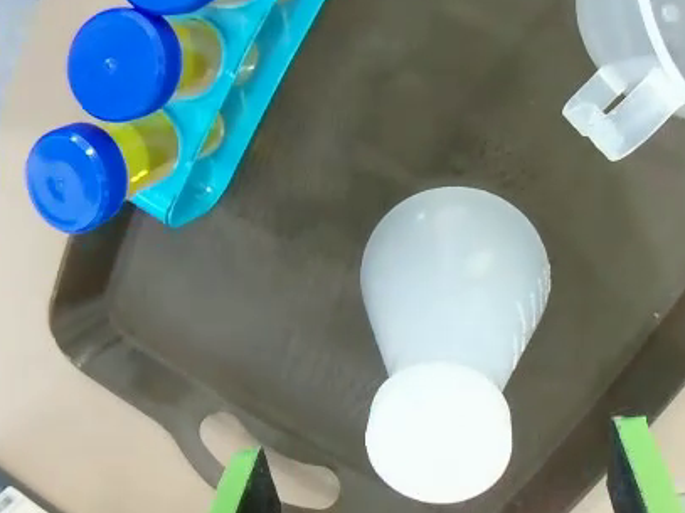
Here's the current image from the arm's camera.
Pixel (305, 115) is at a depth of 27.1 cm.
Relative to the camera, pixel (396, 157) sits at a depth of 26.8 cm.
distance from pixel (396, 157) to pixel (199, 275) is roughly 11.7 cm
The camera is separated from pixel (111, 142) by 18.0 cm.
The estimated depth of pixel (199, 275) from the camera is 30.7 cm.
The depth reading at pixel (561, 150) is 25.2 cm.
